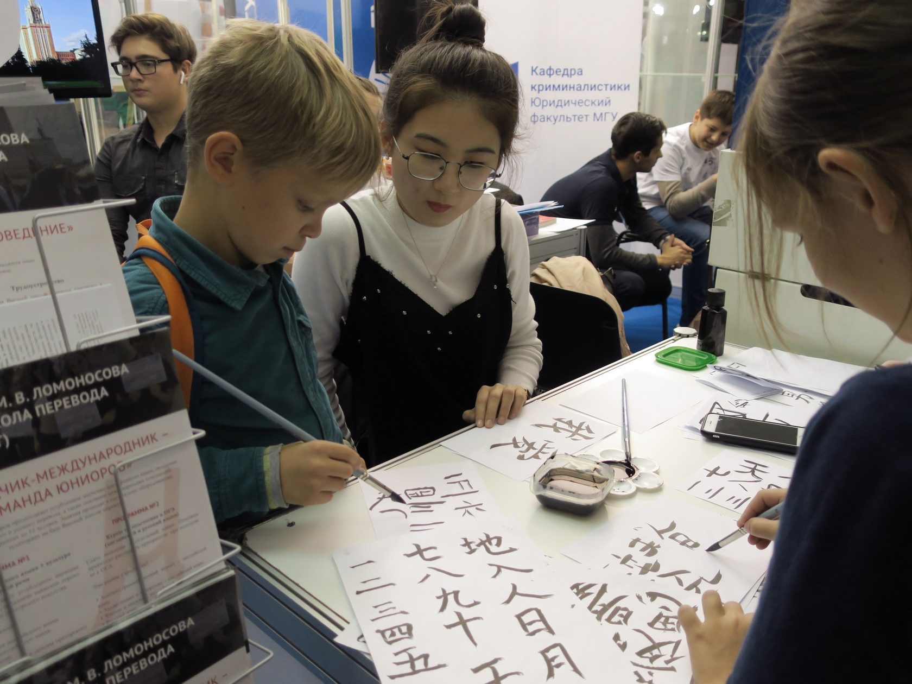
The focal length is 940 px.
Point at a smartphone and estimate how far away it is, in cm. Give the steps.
Pixel: (752, 432)
Edge pixels: (701, 424), (800, 441)
Apparent size = √((800 - 701)² + (441 - 424)²) = 100 px
Real size ≈ 12.7 cm
Distance from the camera = focal length × real size / apparent size = 940 × 12.7 / 100 = 119.4 cm
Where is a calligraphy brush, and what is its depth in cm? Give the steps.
Pixel: (278, 420)
Edge pixels: (172, 351), (404, 502)
Apparent size = √((404 - 172)² + (502 - 351)²) = 277 px
Real size ≈ 27.6 cm
Distance from the camera = focal length × real size / apparent size = 940 × 27.6 / 277 = 93.7 cm
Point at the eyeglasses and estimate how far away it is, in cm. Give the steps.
Pixel: (439, 165)
Edge pixels: (396, 149), (496, 179)
Apparent size = √((496 - 396)² + (179 - 149)²) = 104 px
Real size ≈ 14.5 cm
Distance from the camera = focal length × real size / apparent size = 940 × 14.5 / 104 = 131.1 cm
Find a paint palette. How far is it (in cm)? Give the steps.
Pixel: (631, 473)
Edge pixels: (599, 457), (661, 485)
Apparent size = √((661 - 599)² + (485 - 457)²) = 68 px
Real size ≈ 8.1 cm
Distance from the camera = focal length × real size / apparent size = 940 × 8.1 / 68 = 112.0 cm
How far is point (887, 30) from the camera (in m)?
0.71
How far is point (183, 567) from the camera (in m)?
0.74
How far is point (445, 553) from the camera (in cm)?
98.0
